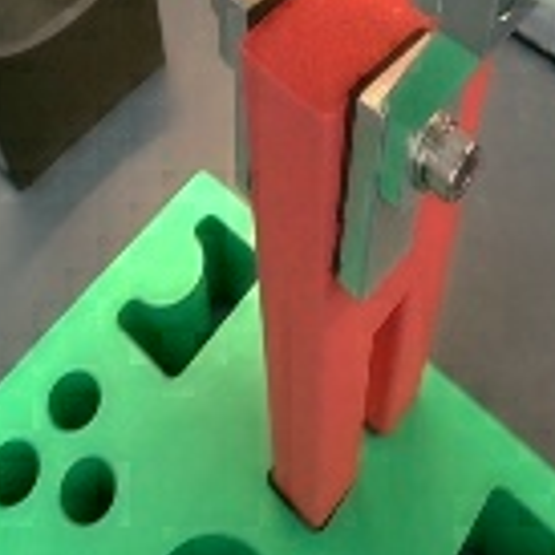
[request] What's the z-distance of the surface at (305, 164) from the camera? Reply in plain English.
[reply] Depth: 124 mm.
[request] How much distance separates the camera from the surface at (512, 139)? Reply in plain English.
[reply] Estimated at 392 mm.
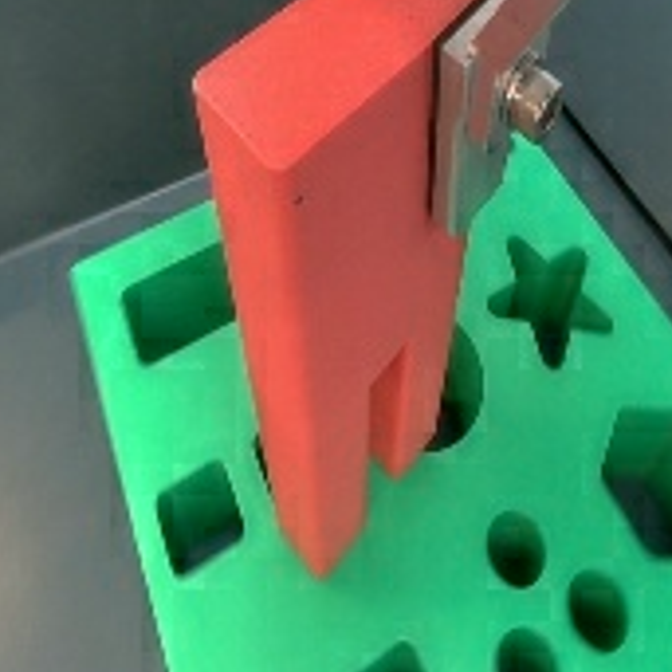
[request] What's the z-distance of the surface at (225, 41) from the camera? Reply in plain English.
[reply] Depth: 341 mm.
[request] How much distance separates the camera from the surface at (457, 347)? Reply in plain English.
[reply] Estimated at 272 mm.
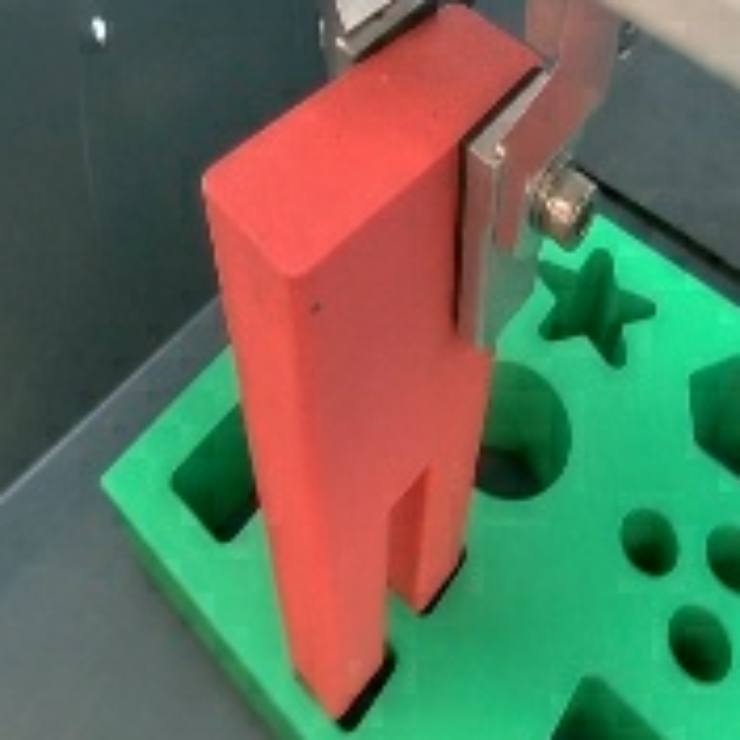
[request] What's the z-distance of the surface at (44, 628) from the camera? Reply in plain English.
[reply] Depth: 278 mm.
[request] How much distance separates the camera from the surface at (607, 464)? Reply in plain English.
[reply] Estimated at 252 mm.
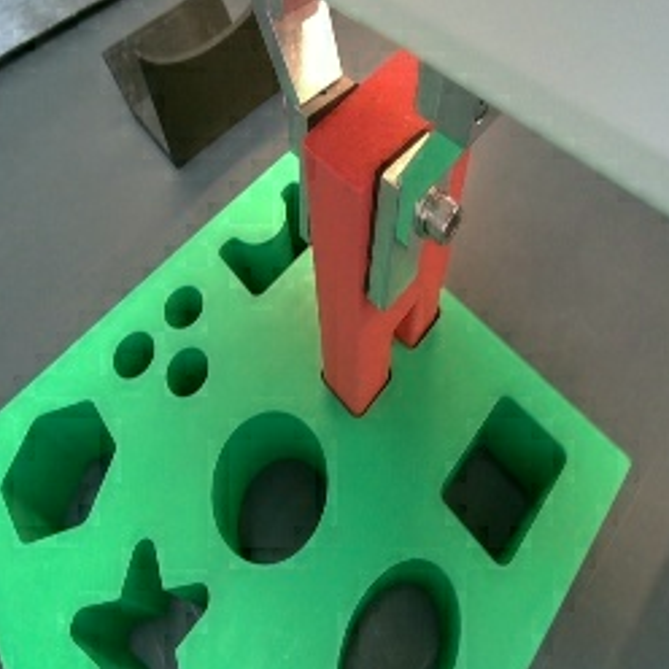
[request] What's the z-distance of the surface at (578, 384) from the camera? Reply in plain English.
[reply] Depth: 251 mm.
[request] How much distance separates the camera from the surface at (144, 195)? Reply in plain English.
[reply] Estimated at 338 mm.
